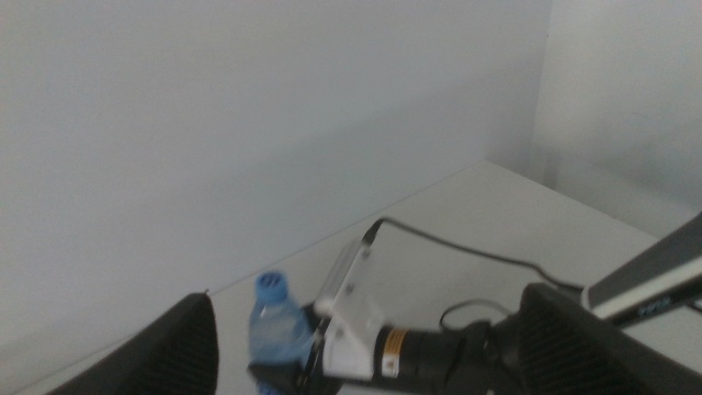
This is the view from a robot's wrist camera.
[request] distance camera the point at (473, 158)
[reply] 95.5 cm
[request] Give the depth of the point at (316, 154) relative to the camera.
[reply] 70.6 cm
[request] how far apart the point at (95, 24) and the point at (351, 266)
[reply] 32.6 cm
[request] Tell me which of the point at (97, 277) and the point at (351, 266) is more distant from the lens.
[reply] The point at (97, 277)
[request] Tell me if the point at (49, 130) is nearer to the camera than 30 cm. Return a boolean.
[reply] False
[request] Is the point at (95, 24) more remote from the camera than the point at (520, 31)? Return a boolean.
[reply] False
